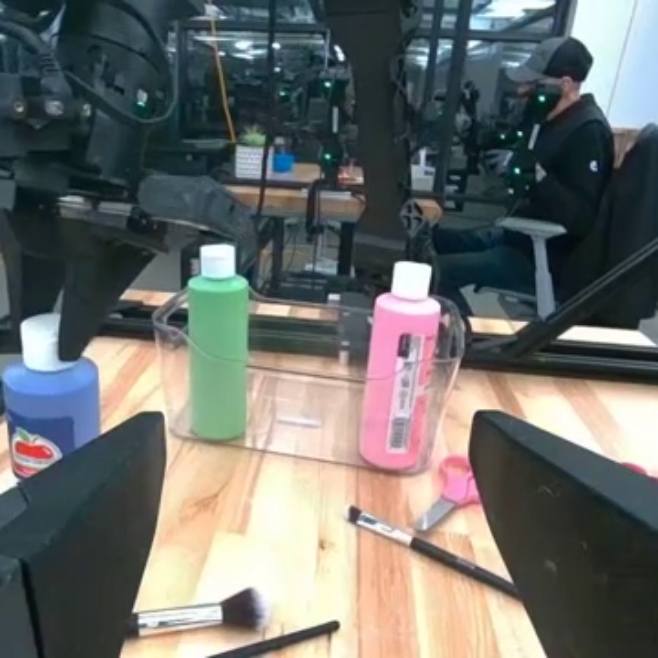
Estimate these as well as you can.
### Which way in the image would the blue bottle near (48, 384) need to slide to cover the green bottle near (220, 289), left or right?
(1) right
(2) left
1

### In the camera image, which one lacks the other on its right side: the blue bottle near (48, 384) or the green bottle near (220, 289)?
(1) the blue bottle
(2) the green bottle
2

### A list sorted from nearest to farthest from the camera puts the green bottle near (220, 289) before the blue bottle near (48, 384). Is that order wrong or correct?
(1) wrong
(2) correct
1

